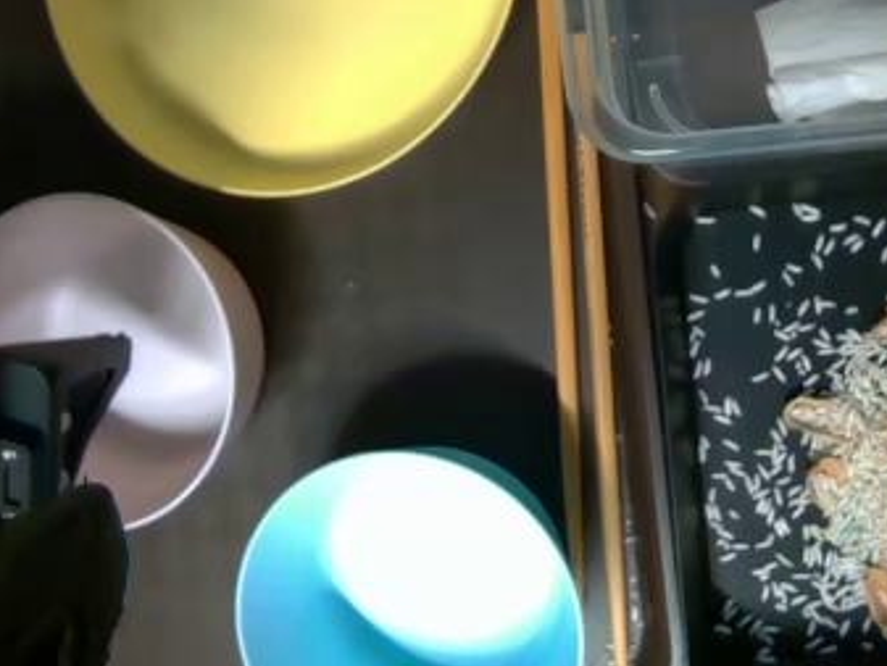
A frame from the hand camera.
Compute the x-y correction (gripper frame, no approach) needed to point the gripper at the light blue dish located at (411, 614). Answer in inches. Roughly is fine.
left 2 in, then down 8 in
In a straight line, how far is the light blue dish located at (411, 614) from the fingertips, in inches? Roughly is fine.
roughly 10 in
